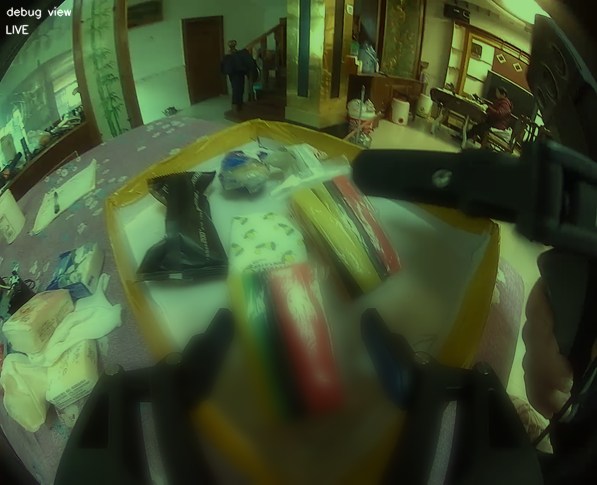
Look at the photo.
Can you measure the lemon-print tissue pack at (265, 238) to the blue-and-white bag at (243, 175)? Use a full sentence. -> A string stretched from the lemon-print tissue pack at (265, 238) to the blue-and-white bag at (243, 175) would measure 8.3 centimetres.
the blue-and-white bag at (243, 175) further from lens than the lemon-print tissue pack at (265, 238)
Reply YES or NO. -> YES
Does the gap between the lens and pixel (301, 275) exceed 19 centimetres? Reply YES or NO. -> NO
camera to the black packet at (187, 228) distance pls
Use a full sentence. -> Relative to the camera, the black packet at (187, 228) sits at a depth of 15.5 centimetres.
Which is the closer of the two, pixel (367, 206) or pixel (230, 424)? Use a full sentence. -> Depth-wise, of pixel (367, 206) and pixel (230, 424), the nearer is pixel (230, 424).
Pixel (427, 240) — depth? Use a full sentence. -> The distance from the camera to pixel (427, 240) is 18.4 centimetres.
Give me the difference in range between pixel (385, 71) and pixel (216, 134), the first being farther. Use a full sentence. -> Depth-wise, pixel (385, 71) exceeds pixel (216, 134) by 201.8 centimetres.
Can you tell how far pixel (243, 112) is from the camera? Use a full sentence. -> Pixel (243, 112) sits 265.0 centimetres from the camera.
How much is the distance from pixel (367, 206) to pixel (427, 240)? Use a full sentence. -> Pixel (367, 206) and pixel (427, 240) sit about 7.6 centimetres from each other.
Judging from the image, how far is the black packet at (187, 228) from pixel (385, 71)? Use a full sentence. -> Pixel (385, 71) lies at a distance from the black packet at (187, 228) of about 349.5 centimetres.
